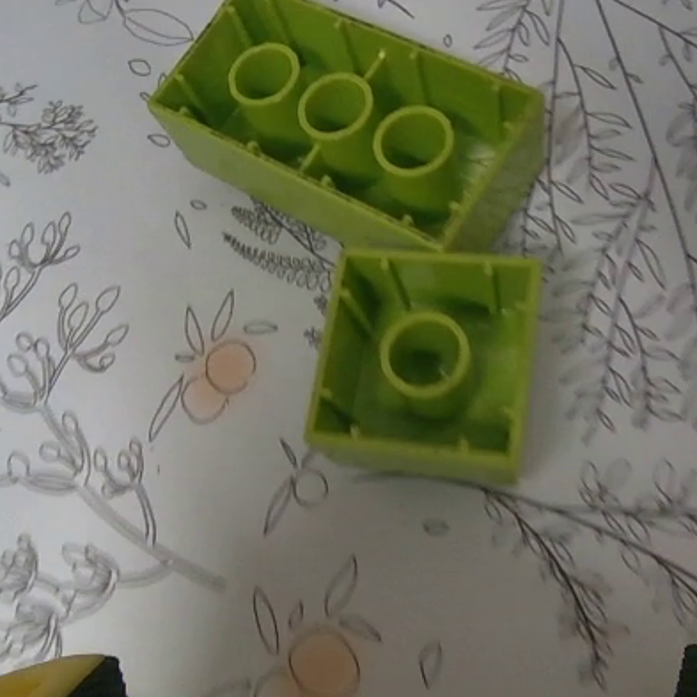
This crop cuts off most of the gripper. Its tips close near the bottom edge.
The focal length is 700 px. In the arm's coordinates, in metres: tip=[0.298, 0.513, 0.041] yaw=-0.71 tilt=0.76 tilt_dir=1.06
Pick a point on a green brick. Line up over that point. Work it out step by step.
Green brick: pixel (371, 135)
Where the gripper would land: (424, 675)
Error right in the image ≈ -0.003 m
Error up in the image ≈ 0.088 m
Image right, in the arm's axes = (cos(yaw), sin(yaw)) = (cos(-0.71), sin(-0.71)) = (0.758, -0.652)
Image up, in the arm's axes = (-sin(yaw), cos(yaw)) = (0.652, 0.758)
Move = error right × image right + error up × image up = -0.003 × (0.758, -0.652) + 0.088 × (0.652, 0.758) = (0.055, 0.069) m
New position = tip + move = (0.298, 0.513) + (0.055, 0.069) = (0.353, 0.582) m
Distance to move = √(0.055² + 0.069²) = 0.088 m
Already lined up (within 0.02 m)? 0.088 ≥ 0.02, so no
